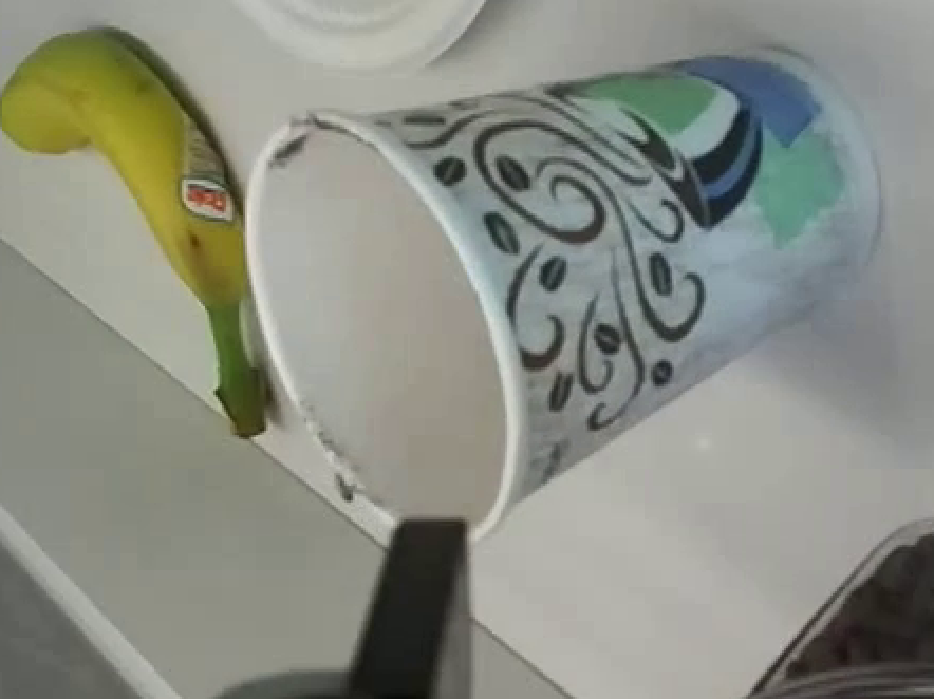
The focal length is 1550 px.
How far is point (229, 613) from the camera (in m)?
0.55
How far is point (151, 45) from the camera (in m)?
0.57
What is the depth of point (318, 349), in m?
0.32
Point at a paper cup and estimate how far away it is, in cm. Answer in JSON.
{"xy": [544, 246], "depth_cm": 26.6}
